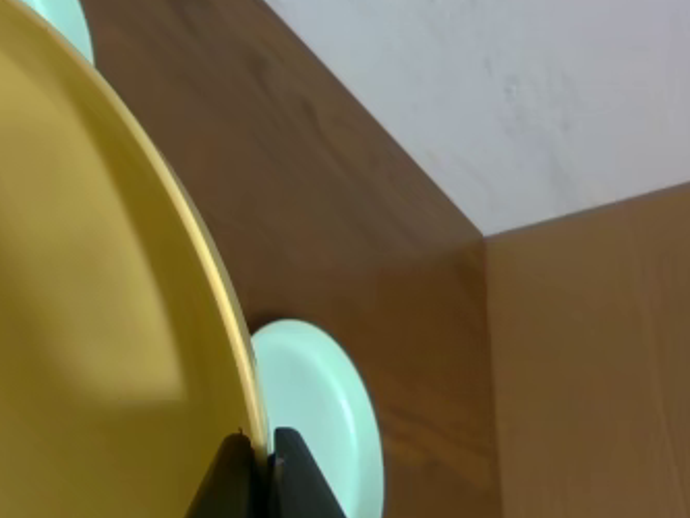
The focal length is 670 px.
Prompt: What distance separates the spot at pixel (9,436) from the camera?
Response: Looking through the camera, the spot at pixel (9,436) is about 0.122 m away.

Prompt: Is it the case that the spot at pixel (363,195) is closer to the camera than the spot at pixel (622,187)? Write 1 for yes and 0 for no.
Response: 1

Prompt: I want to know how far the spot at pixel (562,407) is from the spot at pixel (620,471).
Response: From the spot at pixel (562,407) to the spot at pixel (620,471) it is 0.085 m.

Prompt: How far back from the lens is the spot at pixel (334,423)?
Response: Along the camera's viewing axis, the spot at pixel (334,423) is 0.518 m out.

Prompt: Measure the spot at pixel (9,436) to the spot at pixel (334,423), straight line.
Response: Taking depth into account, the spot at pixel (9,436) and the spot at pixel (334,423) are 0.410 m apart.

